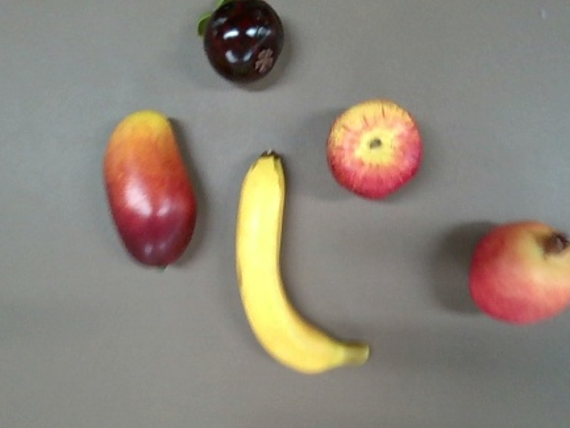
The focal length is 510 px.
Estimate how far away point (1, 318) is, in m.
0.463
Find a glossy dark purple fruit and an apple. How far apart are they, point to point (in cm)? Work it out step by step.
Glossy dark purple fruit: at (241, 33), depth: about 36.4 cm
Apple: at (525, 261), depth: about 36.0 cm
Difference across the image: about 26.0 cm
Depth difference = 36.4 - 36.0 = 0.4 cm
Straight-line distance = sqrt(difference across the image^2 + depth difference^2) = sqrt(26.0^2 + 0.4^2) = 26.0 cm
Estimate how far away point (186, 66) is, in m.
0.418
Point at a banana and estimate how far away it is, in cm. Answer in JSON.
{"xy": [300, 345], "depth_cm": 42.0}
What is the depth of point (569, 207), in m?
0.423
